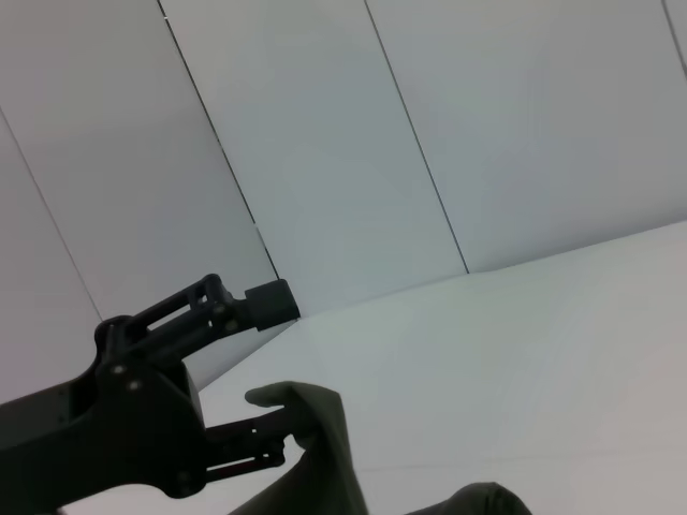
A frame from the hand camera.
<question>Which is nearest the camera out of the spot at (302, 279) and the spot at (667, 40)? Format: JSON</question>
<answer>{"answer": "spot at (667, 40)"}</answer>
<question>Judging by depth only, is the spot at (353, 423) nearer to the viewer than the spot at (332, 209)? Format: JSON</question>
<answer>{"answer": true}</answer>
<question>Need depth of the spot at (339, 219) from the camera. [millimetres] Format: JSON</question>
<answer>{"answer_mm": 1206}</answer>
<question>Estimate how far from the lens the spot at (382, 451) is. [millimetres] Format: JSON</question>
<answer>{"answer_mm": 596}</answer>
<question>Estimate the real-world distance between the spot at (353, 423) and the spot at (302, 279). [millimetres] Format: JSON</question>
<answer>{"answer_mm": 638}</answer>
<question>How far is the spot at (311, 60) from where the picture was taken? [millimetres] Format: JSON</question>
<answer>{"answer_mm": 1122}</answer>
